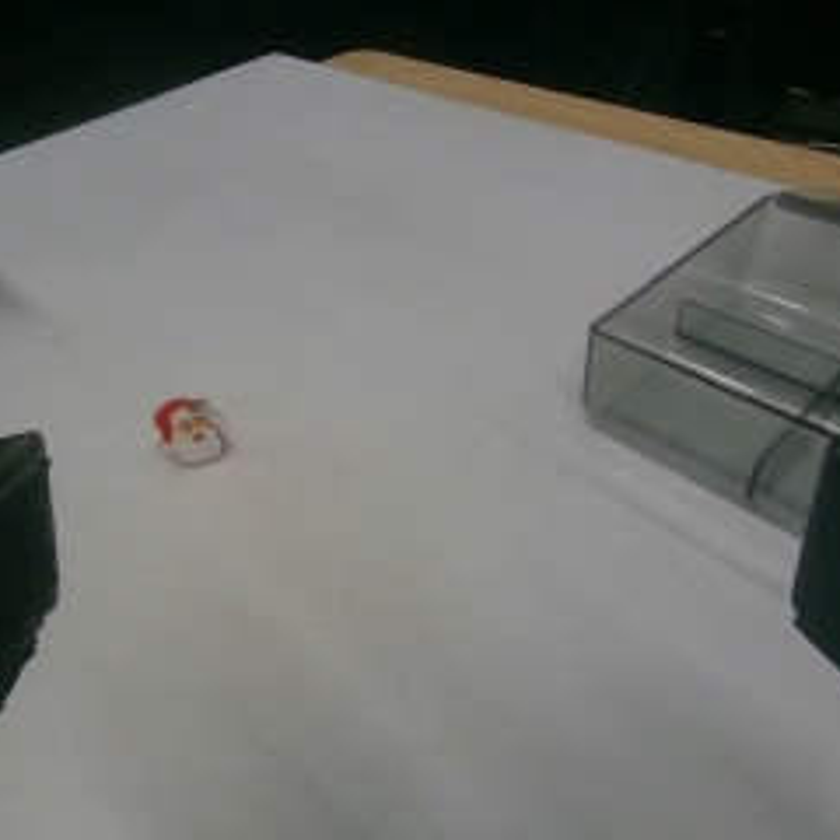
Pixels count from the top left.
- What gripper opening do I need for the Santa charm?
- 2.0 cm.
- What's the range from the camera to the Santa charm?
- 27.5 cm.
